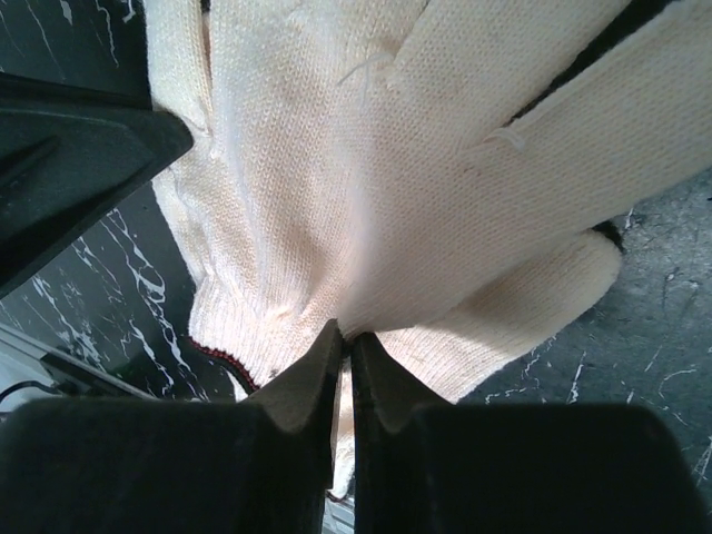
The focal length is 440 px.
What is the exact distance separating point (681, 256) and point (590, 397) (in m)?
0.056

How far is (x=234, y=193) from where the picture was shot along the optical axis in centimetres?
14.2

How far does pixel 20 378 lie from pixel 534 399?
2.021 feet

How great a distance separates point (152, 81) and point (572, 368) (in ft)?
0.504

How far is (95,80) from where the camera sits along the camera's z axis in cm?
16.1

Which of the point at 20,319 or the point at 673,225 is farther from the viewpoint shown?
the point at 20,319

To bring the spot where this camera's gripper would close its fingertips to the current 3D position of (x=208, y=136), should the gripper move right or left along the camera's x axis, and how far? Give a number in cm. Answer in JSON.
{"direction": "left", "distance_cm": 4.3}

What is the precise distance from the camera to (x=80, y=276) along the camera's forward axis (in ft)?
0.898

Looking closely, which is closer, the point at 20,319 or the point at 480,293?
the point at 480,293

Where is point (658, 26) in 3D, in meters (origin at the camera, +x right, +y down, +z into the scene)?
(0.053, -0.043, 0.076)

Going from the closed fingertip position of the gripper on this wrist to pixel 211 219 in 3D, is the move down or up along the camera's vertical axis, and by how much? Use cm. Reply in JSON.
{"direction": "up", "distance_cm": 3.8}

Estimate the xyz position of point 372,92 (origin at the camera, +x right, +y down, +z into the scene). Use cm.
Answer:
(0.4, -4.1, 10.0)

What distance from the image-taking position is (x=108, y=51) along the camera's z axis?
0.492 feet

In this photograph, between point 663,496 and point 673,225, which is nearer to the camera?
point 663,496

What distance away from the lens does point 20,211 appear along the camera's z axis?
12.7cm

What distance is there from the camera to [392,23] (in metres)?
0.092

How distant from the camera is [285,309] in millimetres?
156

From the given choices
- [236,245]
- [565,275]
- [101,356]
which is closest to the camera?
[565,275]

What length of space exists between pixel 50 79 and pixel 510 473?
217mm

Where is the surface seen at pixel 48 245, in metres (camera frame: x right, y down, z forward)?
(-0.095, -0.008, 0.133)

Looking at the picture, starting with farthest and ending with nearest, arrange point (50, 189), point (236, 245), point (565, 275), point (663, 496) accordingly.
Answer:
point (236, 245), point (50, 189), point (565, 275), point (663, 496)

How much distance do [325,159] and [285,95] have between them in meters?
0.019

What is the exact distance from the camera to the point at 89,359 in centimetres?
36.8

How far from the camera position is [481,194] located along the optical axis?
101 millimetres

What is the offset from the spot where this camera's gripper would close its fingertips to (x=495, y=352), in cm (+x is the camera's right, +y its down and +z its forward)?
(4.3, 0.4, -2.2)

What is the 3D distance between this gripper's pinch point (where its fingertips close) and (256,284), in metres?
0.037
